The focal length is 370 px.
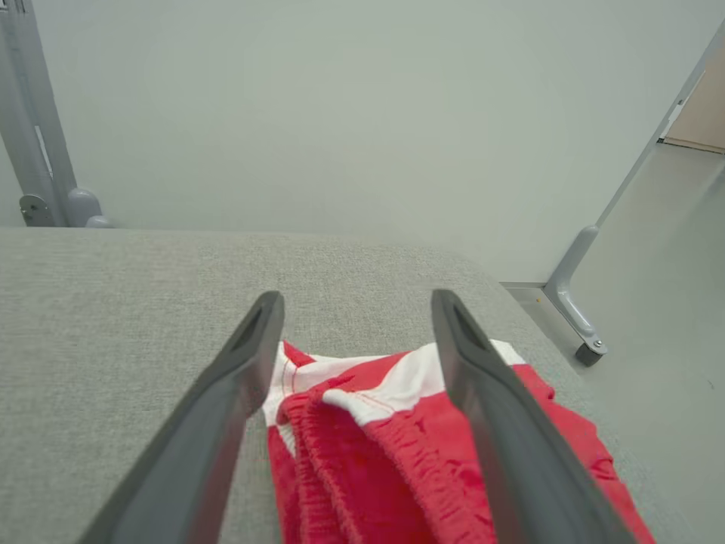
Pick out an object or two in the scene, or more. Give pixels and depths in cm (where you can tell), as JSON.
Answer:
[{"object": "red shorts", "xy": [358, 469]}, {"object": "grey metal post", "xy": [23, 112], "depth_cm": 40.7}]

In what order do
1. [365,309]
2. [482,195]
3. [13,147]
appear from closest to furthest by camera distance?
[365,309], [13,147], [482,195]

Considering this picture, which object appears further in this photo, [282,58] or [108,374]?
[282,58]

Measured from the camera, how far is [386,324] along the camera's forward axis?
24.7cm

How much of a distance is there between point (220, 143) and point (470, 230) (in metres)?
0.444

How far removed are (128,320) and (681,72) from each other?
801 millimetres

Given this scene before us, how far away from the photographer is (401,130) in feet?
1.779

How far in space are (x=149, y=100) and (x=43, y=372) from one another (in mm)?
392

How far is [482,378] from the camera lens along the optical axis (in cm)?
7.9

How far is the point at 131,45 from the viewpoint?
1.307ft

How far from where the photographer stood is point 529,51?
0.514 metres

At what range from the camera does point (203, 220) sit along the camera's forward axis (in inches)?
21.77

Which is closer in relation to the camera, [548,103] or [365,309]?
[365,309]

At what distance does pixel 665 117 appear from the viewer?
2.025 ft

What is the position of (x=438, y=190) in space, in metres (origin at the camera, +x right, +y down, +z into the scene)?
(0.123, -0.132, 0.617)

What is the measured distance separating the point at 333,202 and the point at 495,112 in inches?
10.78

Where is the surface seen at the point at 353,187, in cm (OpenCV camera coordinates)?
(-1.5, -13.1, 58.0)

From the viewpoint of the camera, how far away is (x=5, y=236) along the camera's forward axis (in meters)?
0.224
